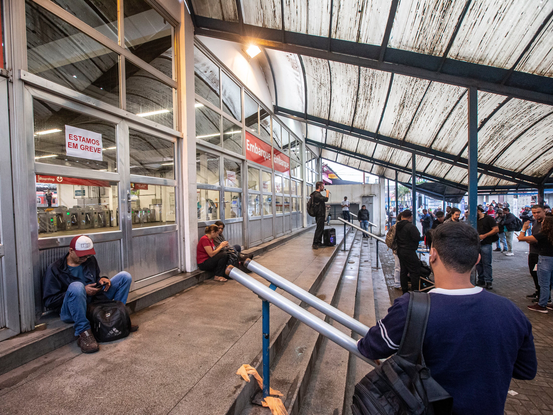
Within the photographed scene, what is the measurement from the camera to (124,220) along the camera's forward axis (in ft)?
11.5

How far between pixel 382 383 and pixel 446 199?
710 inches

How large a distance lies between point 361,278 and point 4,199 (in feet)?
20.8

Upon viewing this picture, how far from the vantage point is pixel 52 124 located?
278 centimetres

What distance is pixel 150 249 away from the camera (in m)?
3.95

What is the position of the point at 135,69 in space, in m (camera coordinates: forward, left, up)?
(3.80, 1.97, 1.93)

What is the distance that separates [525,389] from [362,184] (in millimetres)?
17445

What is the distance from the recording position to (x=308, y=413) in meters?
2.12

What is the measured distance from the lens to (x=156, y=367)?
215cm

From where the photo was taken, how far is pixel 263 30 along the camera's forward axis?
5111mm

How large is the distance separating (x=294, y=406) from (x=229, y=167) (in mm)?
5036

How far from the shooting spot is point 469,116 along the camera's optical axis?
482 centimetres

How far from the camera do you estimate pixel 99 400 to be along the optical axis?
1761mm

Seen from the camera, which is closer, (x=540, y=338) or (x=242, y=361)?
(x=242, y=361)

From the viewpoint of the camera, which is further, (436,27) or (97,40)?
(436,27)

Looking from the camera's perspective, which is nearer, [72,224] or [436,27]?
[72,224]

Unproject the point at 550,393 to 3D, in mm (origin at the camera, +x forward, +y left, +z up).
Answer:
(2665, -2525, -1719)

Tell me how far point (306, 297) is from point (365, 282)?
4965mm

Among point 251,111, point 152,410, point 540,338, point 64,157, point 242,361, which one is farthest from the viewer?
point 251,111

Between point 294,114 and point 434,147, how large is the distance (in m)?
4.40

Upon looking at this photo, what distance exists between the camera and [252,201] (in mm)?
7518

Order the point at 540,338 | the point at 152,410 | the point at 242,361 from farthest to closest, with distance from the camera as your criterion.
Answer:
the point at 540,338
the point at 242,361
the point at 152,410

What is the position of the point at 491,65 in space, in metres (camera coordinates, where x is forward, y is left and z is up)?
(4.33, -3.25, 2.16)
